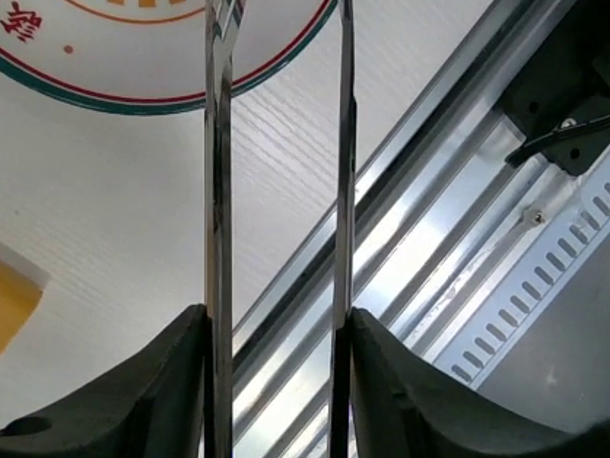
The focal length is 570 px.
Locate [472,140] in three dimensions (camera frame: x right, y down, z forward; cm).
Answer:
(9.2, -4.9, 31.9)

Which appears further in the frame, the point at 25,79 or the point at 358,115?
the point at 358,115

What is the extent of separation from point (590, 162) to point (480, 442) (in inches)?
12.24

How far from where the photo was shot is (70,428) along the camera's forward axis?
0.232 feet

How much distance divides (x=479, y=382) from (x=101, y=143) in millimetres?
266

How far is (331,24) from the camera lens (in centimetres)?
28.1

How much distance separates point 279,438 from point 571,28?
0.920 ft

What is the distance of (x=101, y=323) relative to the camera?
28.8 centimetres

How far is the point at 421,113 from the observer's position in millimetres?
310

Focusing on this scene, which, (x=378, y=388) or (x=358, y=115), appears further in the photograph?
(x=358, y=115)

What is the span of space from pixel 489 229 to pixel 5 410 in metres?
0.283

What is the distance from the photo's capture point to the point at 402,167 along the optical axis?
31.4 centimetres

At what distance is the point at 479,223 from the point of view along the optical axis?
0.332m

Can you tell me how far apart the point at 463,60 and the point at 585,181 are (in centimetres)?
10.8

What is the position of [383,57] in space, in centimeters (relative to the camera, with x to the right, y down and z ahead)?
(4.0, -8.7, 29.3)

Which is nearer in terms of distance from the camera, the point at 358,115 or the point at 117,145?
the point at 117,145

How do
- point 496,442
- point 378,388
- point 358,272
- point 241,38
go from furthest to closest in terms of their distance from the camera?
point 358,272 > point 241,38 > point 378,388 > point 496,442

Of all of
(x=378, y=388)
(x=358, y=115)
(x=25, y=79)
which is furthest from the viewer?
(x=358, y=115)

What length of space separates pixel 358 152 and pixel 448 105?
2.34 inches

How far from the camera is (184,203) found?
0.284 m

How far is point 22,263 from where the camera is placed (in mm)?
270

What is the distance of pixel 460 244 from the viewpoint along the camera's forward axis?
332 mm

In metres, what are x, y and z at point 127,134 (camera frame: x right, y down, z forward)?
(-0.084, -0.045, 0.269)
